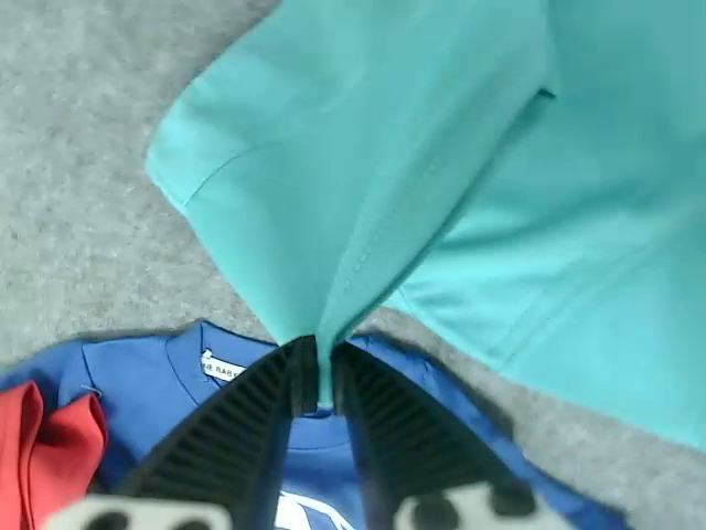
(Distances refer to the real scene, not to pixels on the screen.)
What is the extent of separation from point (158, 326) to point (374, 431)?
216mm

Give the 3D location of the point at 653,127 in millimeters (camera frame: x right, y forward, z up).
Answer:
(112, 185, 51)

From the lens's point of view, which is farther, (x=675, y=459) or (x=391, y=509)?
(x=675, y=459)

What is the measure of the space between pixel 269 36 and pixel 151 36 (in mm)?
71

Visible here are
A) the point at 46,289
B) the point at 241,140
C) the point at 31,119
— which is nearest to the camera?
the point at 241,140

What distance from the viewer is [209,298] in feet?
0.88

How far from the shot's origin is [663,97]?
0.18 m

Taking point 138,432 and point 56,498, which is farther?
point 138,432

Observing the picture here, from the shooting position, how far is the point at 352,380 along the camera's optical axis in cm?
11.5

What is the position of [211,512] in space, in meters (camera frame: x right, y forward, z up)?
(-0.020, 0.072, -0.036)

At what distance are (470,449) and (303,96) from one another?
163mm

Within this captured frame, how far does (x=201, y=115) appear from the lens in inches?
8.57

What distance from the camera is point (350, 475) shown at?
0.27 metres

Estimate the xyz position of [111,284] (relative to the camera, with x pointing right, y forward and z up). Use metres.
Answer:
(-0.134, 0.280, -0.010)

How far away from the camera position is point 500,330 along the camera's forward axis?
20.8 cm

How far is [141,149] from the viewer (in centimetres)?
25.4

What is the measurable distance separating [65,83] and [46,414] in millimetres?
191

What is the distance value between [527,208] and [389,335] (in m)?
0.10

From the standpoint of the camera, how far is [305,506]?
278 mm

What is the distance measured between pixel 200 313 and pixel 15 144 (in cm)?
13.5

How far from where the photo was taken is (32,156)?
26.9cm

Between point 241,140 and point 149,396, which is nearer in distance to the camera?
point 241,140

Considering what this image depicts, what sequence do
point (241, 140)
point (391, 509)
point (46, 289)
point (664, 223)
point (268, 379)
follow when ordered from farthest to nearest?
point (46, 289) > point (241, 140) > point (664, 223) > point (268, 379) > point (391, 509)
